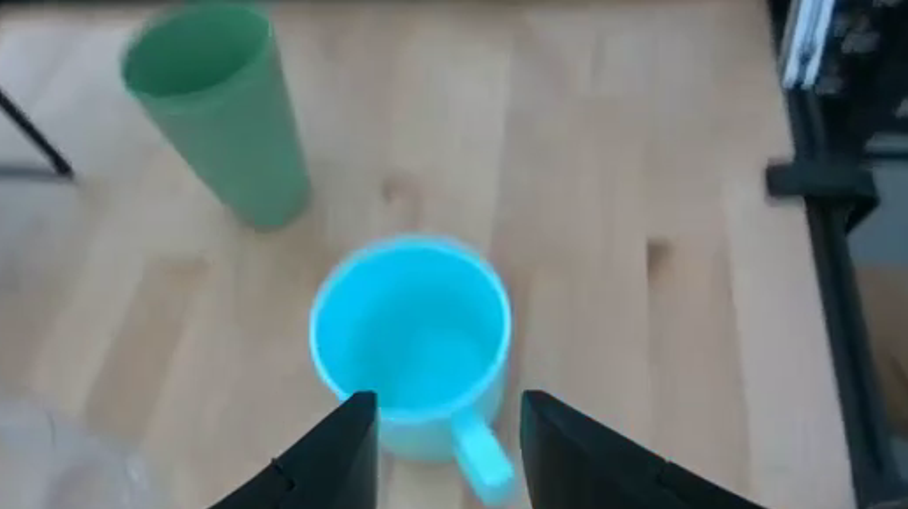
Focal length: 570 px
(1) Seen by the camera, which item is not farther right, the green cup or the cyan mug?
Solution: the green cup
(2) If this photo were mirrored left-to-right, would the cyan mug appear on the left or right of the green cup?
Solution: left
